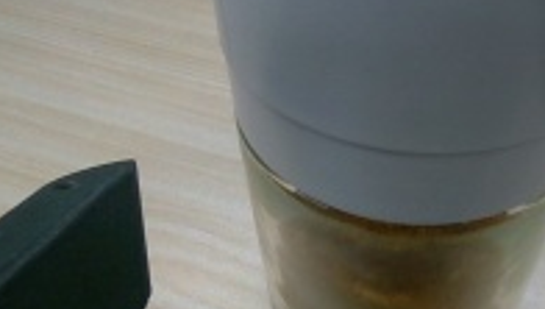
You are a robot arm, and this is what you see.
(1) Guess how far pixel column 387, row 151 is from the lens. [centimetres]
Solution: Roughly 8.2 cm.
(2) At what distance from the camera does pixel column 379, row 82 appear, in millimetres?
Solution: Roughly 73 mm.
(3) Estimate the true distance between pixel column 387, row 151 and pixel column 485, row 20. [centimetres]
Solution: Roughly 2.4 cm.
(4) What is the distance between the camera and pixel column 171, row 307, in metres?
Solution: Roughly 0.190 m.
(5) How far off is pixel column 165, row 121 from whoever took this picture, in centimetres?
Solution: Roughly 24.5 cm.
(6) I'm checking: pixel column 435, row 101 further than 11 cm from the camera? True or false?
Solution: False.
